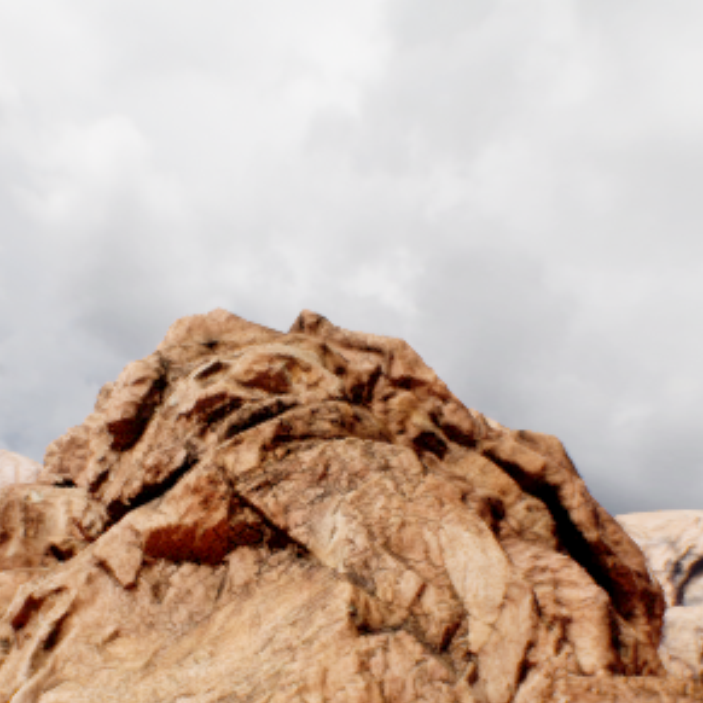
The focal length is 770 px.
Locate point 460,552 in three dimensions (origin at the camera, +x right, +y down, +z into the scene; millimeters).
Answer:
(4258, 8267, 30605)

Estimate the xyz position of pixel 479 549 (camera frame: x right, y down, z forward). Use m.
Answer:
(5.09, 8.29, 31.13)

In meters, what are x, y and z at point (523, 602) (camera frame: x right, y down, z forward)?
(6.81, 10.34, 30.71)

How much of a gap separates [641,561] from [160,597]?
29.6 meters

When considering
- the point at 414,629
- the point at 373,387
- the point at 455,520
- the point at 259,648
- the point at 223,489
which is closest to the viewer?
the point at 259,648

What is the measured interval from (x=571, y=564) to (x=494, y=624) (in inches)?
281

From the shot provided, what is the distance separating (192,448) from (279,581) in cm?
661

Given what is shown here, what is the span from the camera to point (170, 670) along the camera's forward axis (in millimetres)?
24854

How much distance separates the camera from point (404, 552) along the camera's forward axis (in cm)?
2956

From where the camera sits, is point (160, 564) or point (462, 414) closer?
point (160, 564)

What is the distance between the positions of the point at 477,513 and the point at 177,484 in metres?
13.8

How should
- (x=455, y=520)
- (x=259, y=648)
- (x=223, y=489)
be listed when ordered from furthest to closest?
(x=455, y=520), (x=223, y=489), (x=259, y=648)

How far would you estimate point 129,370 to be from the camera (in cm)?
3319

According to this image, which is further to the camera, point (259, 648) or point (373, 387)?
point (373, 387)

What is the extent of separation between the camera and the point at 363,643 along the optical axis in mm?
25613

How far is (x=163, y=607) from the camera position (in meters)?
27.2

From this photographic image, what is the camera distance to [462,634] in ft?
93.0

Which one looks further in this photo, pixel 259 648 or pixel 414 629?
pixel 414 629

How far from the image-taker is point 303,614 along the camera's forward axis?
26.2 metres

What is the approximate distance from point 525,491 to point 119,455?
2007 centimetres

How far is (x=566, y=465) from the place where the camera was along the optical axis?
4861 centimetres

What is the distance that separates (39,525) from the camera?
135 ft

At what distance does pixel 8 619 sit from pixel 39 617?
430 centimetres
